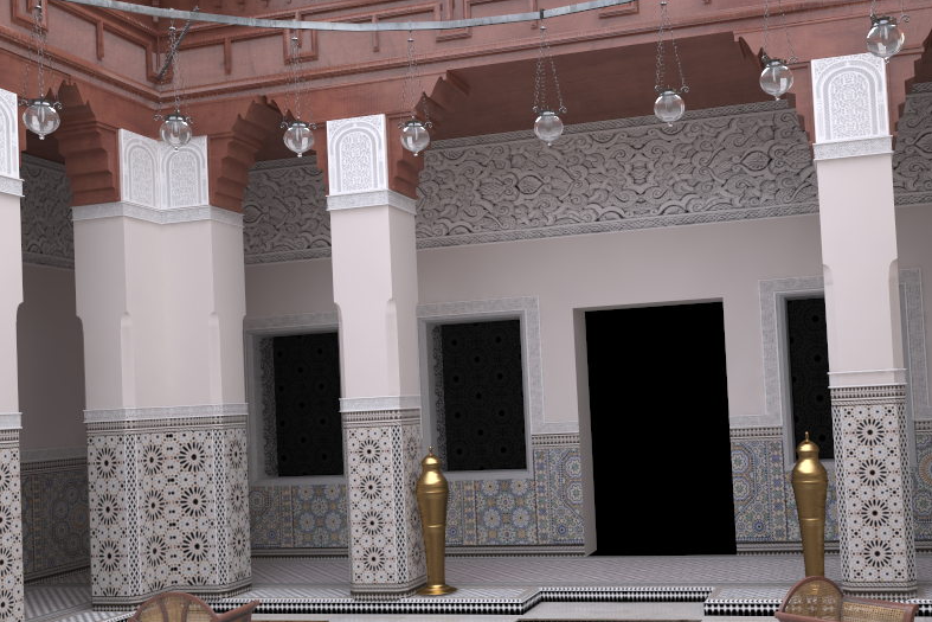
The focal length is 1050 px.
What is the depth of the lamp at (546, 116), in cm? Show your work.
Endpoints: (542, 15), (542, 142)
Real size ≈ 34.2 cm
Size in pixels = 142 − 15 = 127 px
Depth = focal length × real size ÷ size in pixels = 1050 × 34.2 ÷ 127 = 282.8 cm
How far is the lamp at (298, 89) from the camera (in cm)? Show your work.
Endpoints: (298, 31), (298, 157)
Real size ≈ 33.9 cm
Size in pixels = 157 − 31 = 126 px
Depth = focal length × real size ÷ size in pixels = 1050 × 33.9 ÷ 126 = 282.5 cm
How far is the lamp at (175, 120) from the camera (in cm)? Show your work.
Endpoints: (173, 19), (173, 150)
Real size ≈ 33.8 cm
Size in pixels = 150 − 19 = 131 px
Depth = focal length × real size ÷ size in pixels = 1050 × 33.8 ÷ 131 = 270.9 cm
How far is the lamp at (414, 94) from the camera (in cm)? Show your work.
Endpoints: (411, 32), (404, 148)
Real size ≈ 32.1 cm
Size in pixels = √((411 − 404)² + (148 − 32)²) = 116 px
Depth = focal length × real size ÷ size in pixels = 1050 × 32.1 ÷ 116 = 290.6 cm
